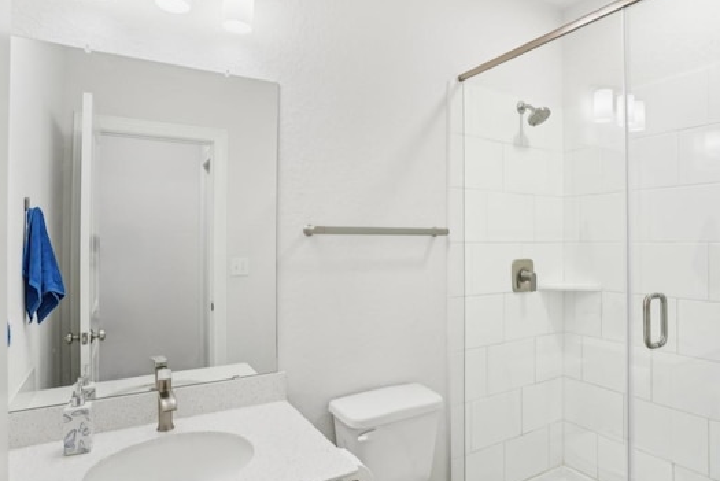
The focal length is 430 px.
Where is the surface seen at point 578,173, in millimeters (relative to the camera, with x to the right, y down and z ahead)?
(672, -205, 1311)

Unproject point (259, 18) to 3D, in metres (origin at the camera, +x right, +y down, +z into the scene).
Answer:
(-0.31, -0.70, 1.38)

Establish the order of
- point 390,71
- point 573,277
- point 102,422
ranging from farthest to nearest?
1. point 390,71
2. point 573,277
3. point 102,422

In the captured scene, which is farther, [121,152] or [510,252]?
[510,252]

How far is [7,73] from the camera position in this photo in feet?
2.10

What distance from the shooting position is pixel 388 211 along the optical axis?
1576mm

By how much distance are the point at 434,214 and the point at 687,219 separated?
2.65 ft

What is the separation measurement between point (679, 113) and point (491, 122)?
0.56 m

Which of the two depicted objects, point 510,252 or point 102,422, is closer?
point 102,422

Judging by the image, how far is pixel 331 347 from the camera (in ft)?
4.81

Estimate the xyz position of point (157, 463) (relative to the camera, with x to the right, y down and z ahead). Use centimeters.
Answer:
(-51, 57, 108)

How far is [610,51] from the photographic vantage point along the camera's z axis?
1296 millimetres

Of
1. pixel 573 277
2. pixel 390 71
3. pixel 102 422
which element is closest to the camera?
pixel 102 422

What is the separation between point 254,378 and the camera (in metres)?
1.33

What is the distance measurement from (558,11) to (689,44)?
0.91 m

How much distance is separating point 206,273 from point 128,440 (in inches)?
18.9

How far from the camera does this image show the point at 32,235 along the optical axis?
105cm

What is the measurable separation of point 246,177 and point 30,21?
25.2 inches

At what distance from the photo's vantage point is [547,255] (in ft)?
4.46

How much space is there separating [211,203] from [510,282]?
3.27ft

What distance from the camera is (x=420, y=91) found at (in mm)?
1653

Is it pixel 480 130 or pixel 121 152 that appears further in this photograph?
pixel 480 130

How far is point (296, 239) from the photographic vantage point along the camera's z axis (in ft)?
4.64
